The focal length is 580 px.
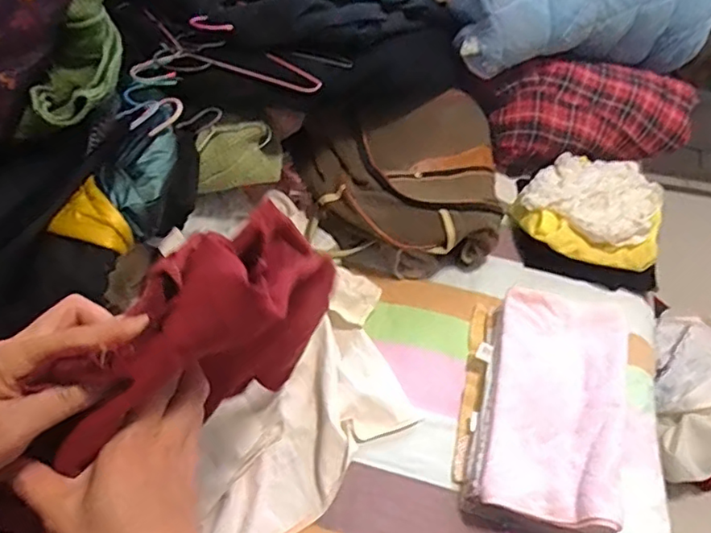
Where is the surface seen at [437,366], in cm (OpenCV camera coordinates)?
(13.8, 17.0, 98.6)

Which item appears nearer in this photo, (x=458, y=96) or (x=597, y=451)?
(x=597, y=451)

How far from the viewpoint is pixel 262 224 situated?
33.1 cm

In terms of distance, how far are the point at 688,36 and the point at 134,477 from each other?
5.743ft

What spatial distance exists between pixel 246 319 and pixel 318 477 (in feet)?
1.95

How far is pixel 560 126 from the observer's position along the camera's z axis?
1.34 meters

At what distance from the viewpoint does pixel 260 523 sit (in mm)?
809

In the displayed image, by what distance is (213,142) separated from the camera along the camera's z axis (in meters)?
0.98

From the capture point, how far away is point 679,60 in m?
1.63

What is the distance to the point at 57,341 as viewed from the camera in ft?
0.98

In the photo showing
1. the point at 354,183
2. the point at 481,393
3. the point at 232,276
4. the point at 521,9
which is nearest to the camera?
the point at 232,276

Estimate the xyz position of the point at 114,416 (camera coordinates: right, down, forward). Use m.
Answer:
(-0.128, 0.080, 0.299)

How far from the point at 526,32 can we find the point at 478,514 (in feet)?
3.33

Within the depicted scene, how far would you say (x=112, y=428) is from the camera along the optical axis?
0.995ft

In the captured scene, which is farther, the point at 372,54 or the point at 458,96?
the point at 458,96

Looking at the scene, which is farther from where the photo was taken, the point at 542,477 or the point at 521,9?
the point at 521,9

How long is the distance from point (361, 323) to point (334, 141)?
42.7 centimetres

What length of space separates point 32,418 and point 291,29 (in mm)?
906

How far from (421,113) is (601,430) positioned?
29.48 inches

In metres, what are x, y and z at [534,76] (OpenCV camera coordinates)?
(0.416, -0.445, 1.377)

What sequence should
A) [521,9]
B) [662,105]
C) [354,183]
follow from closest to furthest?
[354,183] → [521,9] → [662,105]

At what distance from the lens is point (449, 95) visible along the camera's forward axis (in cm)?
128.5

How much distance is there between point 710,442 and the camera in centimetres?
135.8
